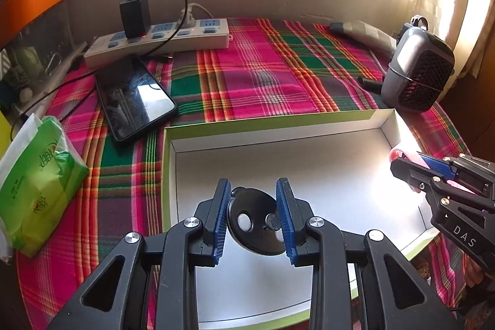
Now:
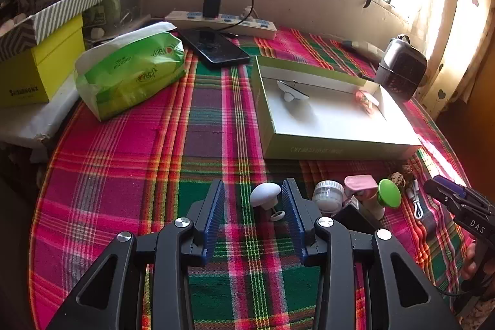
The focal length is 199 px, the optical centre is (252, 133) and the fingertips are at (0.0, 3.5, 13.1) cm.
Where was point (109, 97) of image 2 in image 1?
[21, 244]
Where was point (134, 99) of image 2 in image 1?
[44, 234]
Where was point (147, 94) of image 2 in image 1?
[54, 223]
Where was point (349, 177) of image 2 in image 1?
out of view
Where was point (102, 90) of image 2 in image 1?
[13, 240]
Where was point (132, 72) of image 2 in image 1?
[29, 202]
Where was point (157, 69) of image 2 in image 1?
[45, 197]
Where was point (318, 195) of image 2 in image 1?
out of view
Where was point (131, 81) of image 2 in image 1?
[30, 216]
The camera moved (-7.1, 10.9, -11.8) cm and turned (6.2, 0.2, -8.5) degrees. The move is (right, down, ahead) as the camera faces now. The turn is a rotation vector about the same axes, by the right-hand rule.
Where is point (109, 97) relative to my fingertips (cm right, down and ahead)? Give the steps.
In image 1: (21, 244)
Lens distortion: too large to triangulate
Estimated depth ~ 16.3 cm
Right of the camera ~ -14.7 cm
Down from the camera ~ -3.8 cm
Offset = (right, down, depth) - fingertips = (-14.7, -3.8, 16.3) - (0.0, 3.5, 13.1) = (-14.7, -7.3, 3.2) cm
Between the fingers? no
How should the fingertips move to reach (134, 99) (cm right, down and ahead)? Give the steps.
In image 1: (44, 234)
Lens distortion: too large to triangulate
Estimated depth ~ 19.3 cm
Right of the camera ~ -13.3 cm
Down from the camera ~ -3.8 cm
Offset = (right, down, depth) - fingertips = (-13.3, -3.8, 19.3) - (0.0, 3.5, 13.1) = (-13.3, -7.3, 6.2) cm
Between the fingers? no
